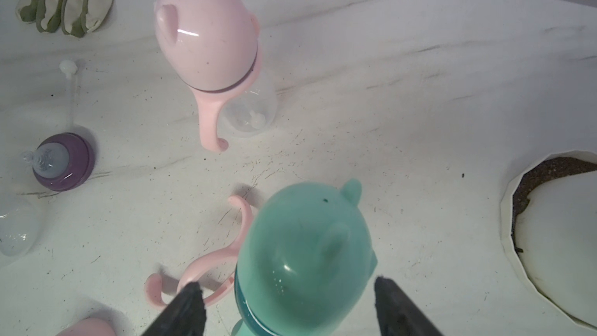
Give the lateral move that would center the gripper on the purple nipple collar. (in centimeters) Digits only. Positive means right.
-26.7
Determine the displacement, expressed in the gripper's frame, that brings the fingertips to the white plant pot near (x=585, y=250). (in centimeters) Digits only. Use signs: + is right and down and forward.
(+23.4, +7.3, +8.9)
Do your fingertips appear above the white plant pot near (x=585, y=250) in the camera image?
No.
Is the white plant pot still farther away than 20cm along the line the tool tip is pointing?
No.
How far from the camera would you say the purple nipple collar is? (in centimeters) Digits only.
31.1
